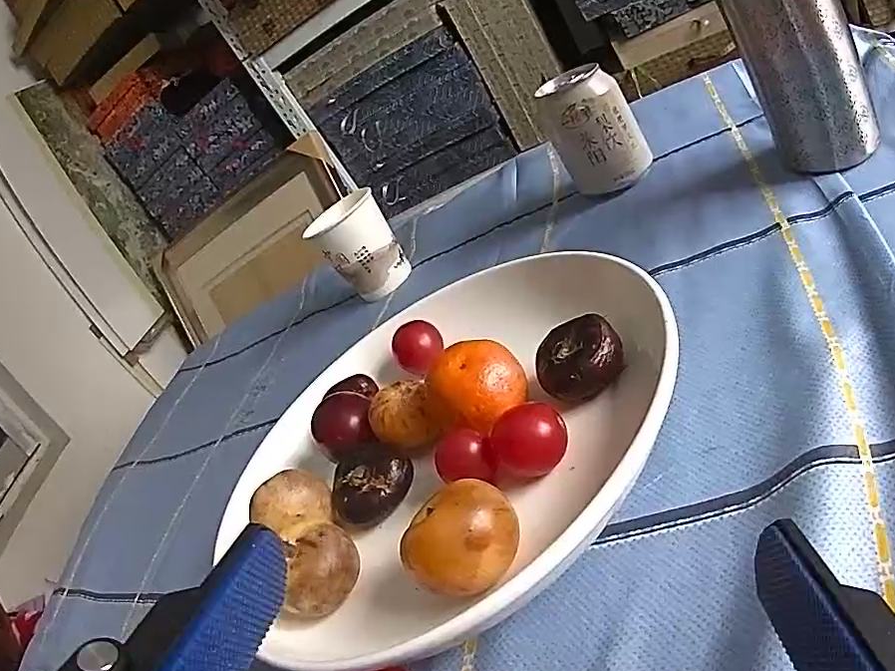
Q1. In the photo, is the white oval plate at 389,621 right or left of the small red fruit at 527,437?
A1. Left

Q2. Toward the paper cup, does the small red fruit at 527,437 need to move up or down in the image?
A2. Up

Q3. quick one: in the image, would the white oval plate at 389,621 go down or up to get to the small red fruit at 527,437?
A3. Up

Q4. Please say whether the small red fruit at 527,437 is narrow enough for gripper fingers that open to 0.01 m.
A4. No

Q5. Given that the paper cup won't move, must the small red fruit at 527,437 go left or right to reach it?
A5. Left

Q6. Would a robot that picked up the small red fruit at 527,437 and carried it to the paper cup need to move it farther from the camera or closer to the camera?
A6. Farther

